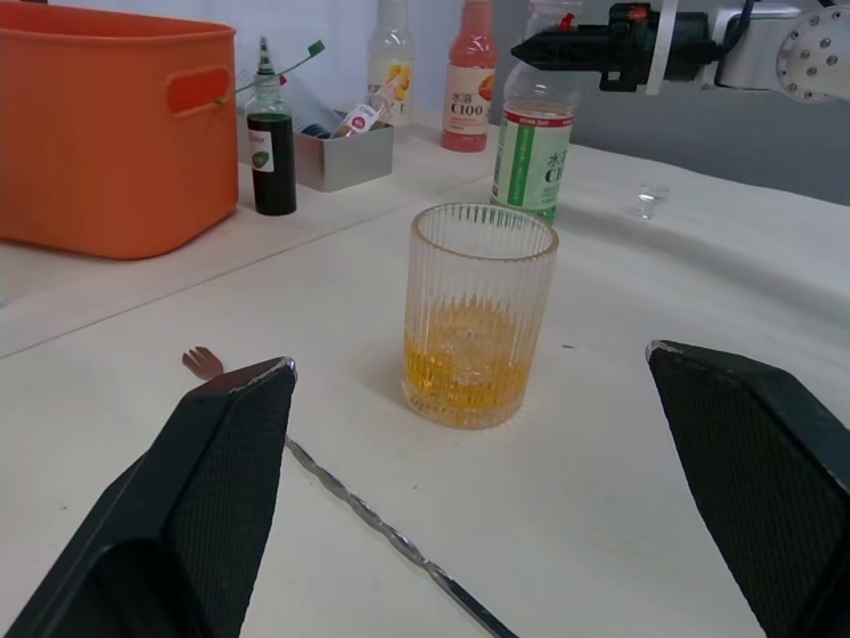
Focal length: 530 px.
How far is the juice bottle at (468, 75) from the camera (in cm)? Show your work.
True size ≈ 5.8 cm
Edges: (448, 73), (493, 78)
Size in the image = √((493 − 448)² + (78 − 73)²) = 45 px
Distance from the camera = focal length × true size / size in the image = 530 × 5.8 / 45 = 68.3 cm
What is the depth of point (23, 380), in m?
0.269
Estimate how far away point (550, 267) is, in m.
0.231
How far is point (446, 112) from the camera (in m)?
0.689
